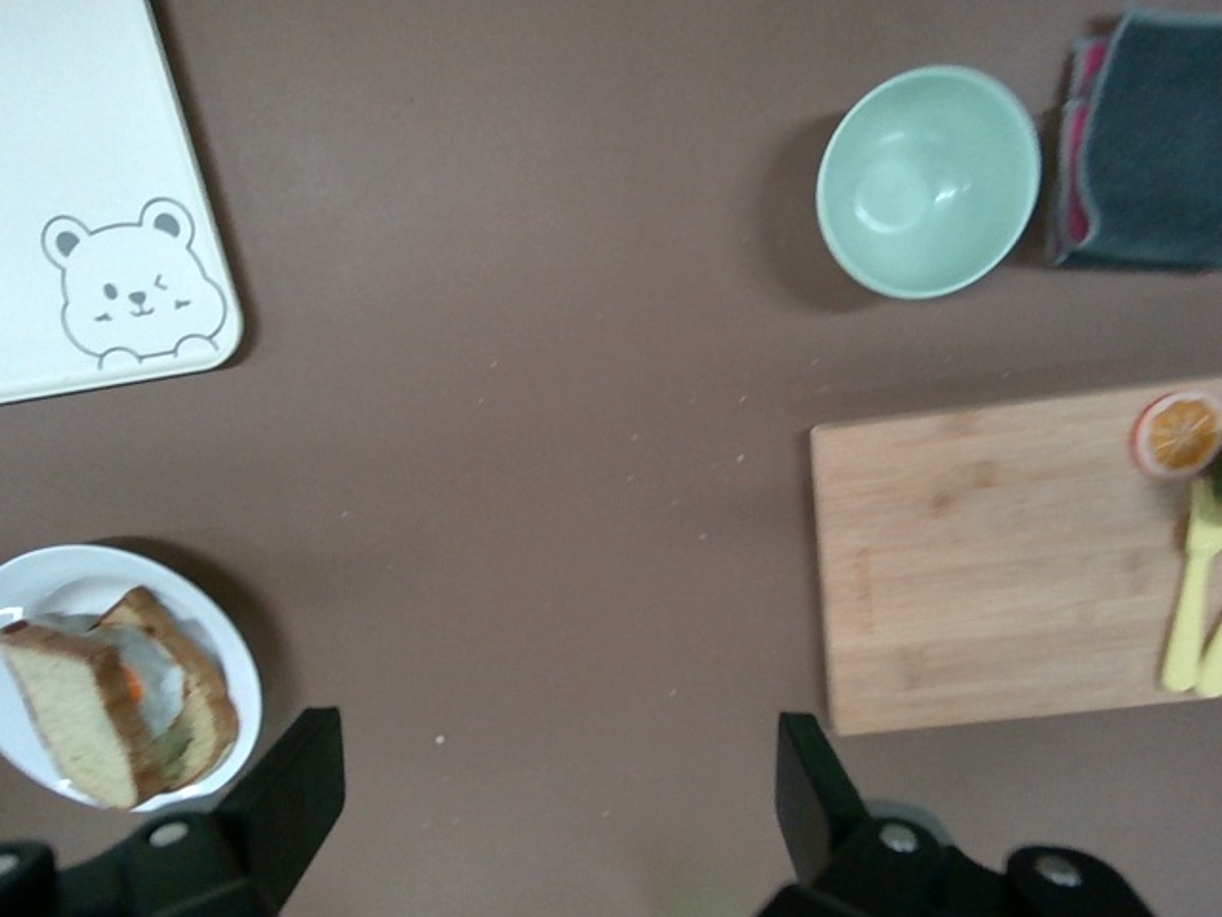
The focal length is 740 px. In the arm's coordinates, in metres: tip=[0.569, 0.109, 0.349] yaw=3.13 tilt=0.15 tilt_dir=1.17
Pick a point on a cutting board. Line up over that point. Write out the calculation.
Cutting board: pixel (1003, 554)
Going straight down, the gripper lands at: (623, 418)
Error right in the picture ≈ 0.259 m
Error up in the picture ≈ -0.094 m
Picture right, in the arm's axes = (cos(yaw), sin(yaw)) = (cos(3.13), sin(3.13)) = (-1.000, 0.012)
Picture up, in the arm's axes = (-sin(yaw), cos(yaw)) = (-0.012, -1.000)
Move = error right × picture right + error up × picture up = 0.259 × (-1.000, 0.012) + (-0.094) × (-0.012, -1.000) = (-0.258, 0.097) m
Goal = tip + move = (0.569, 0.109) + (-0.258, 0.097) = (0.311, 0.206) m
Length of the move = √((-0.258)² + 0.097²) = 0.276 m
Lined up to begin with (within 0.02 m)? 0.276 ≥ 0.02, so no
